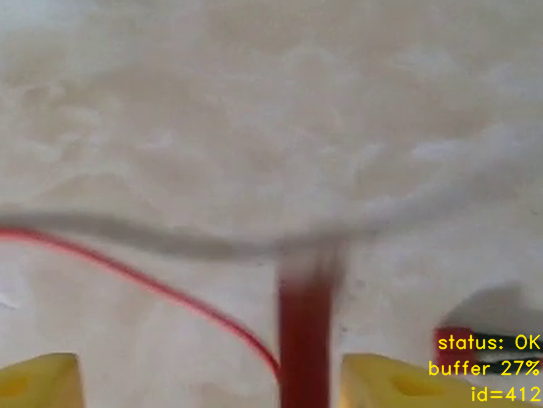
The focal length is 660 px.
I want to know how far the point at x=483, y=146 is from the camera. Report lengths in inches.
Roughly 8.7 inches
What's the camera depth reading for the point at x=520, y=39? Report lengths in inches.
Roughly 8.9 inches
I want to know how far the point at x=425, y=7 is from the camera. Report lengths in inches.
Roughly 8.8 inches
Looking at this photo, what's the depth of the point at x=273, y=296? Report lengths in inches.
Roughly 8.4 inches
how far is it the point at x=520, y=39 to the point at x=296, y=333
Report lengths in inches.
Roughly 4.8 inches
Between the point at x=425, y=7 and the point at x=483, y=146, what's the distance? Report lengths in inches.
Roughly 2.0 inches
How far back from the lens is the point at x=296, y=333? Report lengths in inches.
Roughly 8.4 inches
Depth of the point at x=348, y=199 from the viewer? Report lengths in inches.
Roughly 8.6 inches
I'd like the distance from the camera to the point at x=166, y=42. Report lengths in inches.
Roughly 8.6 inches
